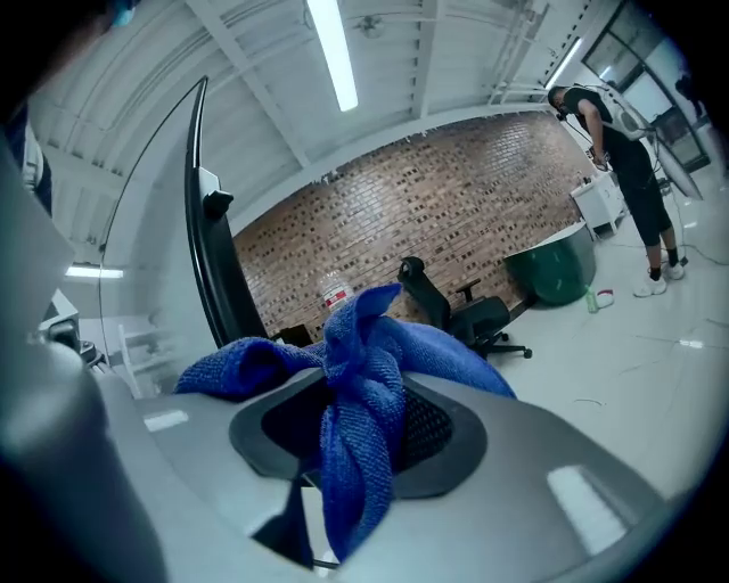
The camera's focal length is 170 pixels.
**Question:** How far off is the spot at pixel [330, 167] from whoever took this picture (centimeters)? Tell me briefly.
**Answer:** I'd estimate 165cm.

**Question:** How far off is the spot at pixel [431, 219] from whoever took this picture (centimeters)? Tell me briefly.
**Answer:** I'd estimate 151cm.

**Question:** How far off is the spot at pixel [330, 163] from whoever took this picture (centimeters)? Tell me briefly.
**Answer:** I'd estimate 166cm.

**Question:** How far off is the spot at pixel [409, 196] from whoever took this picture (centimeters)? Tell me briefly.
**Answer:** I'd estimate 154cm.

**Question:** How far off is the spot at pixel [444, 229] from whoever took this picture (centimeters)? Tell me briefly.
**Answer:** I'd estimate 150cm.

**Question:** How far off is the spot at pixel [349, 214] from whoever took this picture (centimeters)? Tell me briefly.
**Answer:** I'd estimate 161cm.

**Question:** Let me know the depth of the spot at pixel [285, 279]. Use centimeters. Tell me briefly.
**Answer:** 166cm or so.

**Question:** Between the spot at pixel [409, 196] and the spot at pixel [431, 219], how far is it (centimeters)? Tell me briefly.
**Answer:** About 31cm apart.

